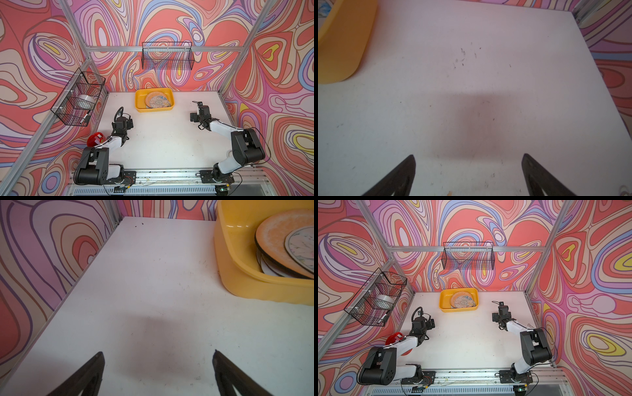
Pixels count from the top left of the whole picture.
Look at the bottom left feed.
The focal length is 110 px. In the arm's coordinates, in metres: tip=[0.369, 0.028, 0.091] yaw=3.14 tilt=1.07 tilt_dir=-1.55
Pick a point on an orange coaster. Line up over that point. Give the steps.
Orange coaster: at (275, 238)
Spot straight below the gripper: (159, 366)
Offset right in the image ≈ 0.252 m
Offset up in the image ≈ 0.212 m
Image right, in the arm's axes = (cos(yaw), sin(yaw)) = (cos(3.14), sin(3.14)) = (-1.000, 0.002)
Image up, in the arm's axes = (-sin(yaw), cos(yaw)) = (-0.002, -1.000)
Move = offset right × image right + offset up × image up = 0.252 × (-1.000, 0.002) + 0.212 × (-0.002, -1.000) = (-0.252, -0.211) m
New position = tip + move = (0.369, 0.028) + (-0.252, -0.211) = (0.117, -0.183) m
Length of the move = √((-0.252)² + (-0.211)²) = 0.329 m
Lined up before the move (within 0.02 m)? 0.329 ≥ 0.02, so no
